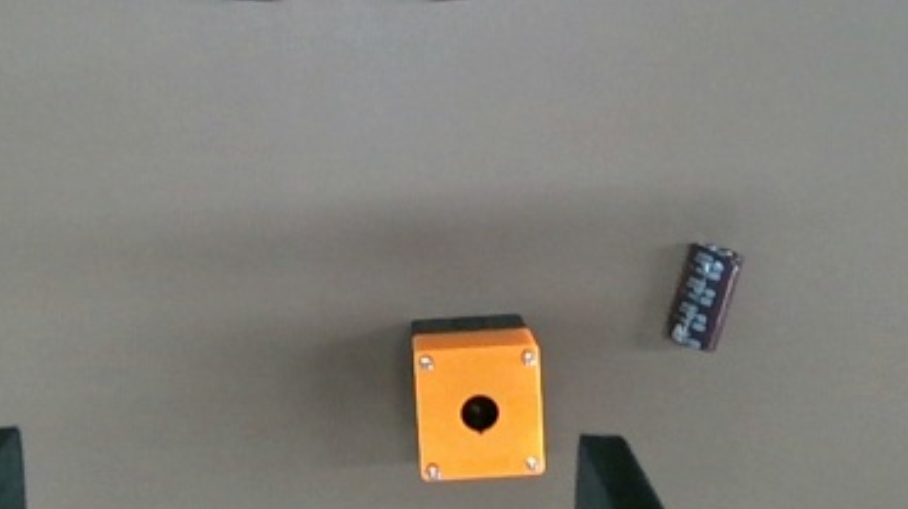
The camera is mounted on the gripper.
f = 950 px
How wide is the orange box at 475,361 where the fingers would close on it? In centimetres, please. Tell me briefly.
The physical width of the orange box at 475,361 comes out to 7.1 cm.
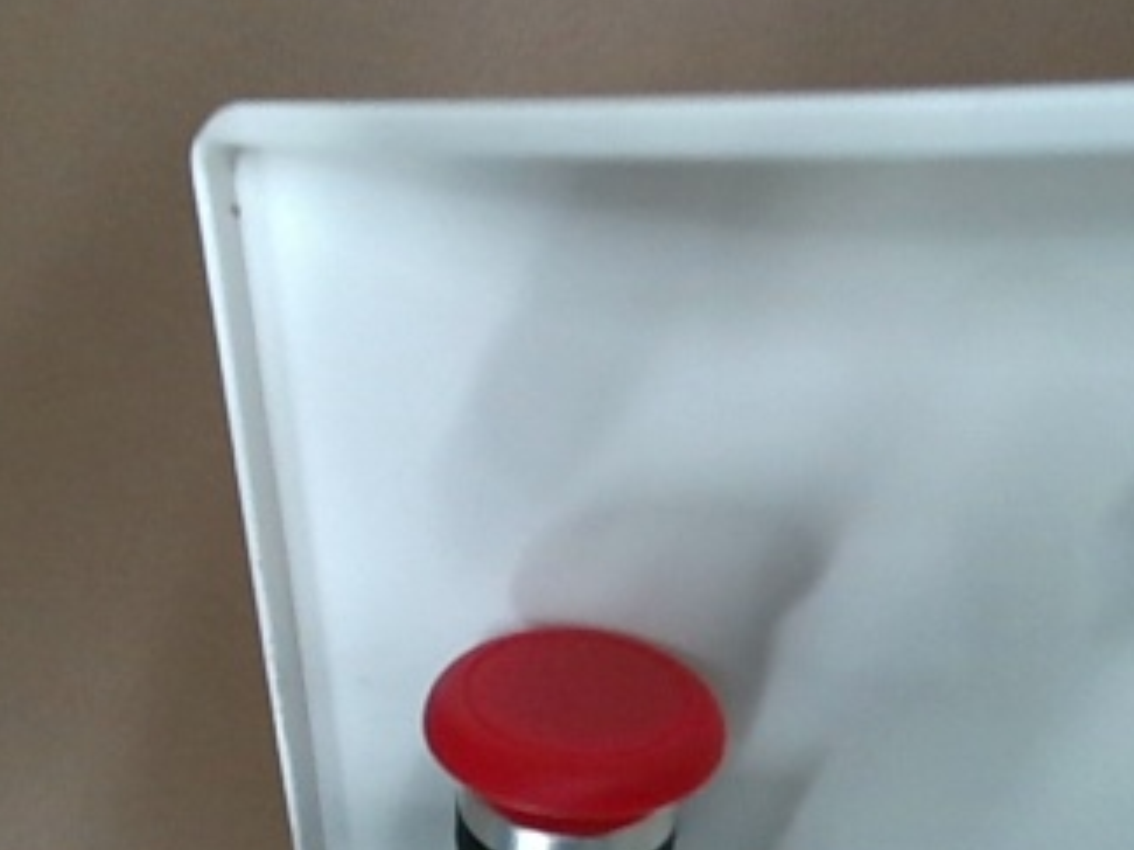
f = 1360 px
How wide is the red-capped button at 579,729 where the fingers would close on it? In centimetres, please. Tell me briefly.
The physical width of the red-capped button at 579,729 comes out to 3.8 cm.
